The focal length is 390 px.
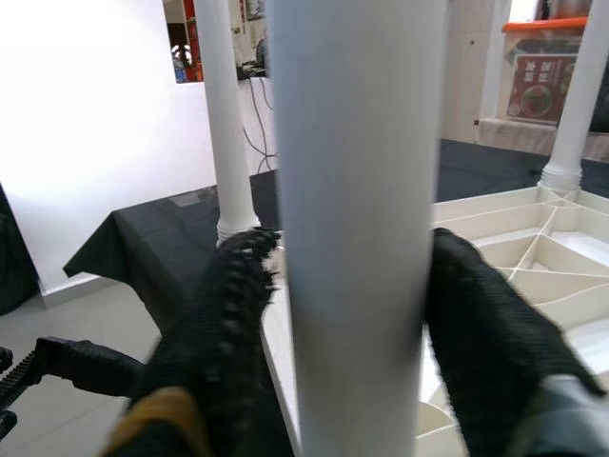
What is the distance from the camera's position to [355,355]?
8.2cm

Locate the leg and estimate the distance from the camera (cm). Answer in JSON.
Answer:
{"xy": [357, 142], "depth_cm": 6.7}

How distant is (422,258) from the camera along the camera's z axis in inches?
3.04

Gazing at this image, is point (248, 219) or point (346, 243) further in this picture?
point (248, 219)

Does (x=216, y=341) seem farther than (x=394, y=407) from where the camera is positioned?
No

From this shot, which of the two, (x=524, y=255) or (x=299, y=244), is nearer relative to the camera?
(x=299, y=244)

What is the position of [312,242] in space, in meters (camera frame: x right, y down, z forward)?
(0.001, 0.004, 0.077)

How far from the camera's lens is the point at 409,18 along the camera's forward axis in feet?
0.20

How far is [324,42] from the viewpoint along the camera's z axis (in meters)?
0.06

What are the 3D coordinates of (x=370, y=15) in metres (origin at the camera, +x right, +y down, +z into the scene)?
(0.010, -0.033, 0.062)

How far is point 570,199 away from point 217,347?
547 mm

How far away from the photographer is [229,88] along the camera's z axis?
387 mm

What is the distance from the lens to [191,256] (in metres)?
0.49

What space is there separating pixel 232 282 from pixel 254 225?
378mm

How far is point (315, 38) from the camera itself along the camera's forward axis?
0.06 m

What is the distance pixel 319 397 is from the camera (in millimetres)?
89

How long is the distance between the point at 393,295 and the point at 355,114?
0.118 ft
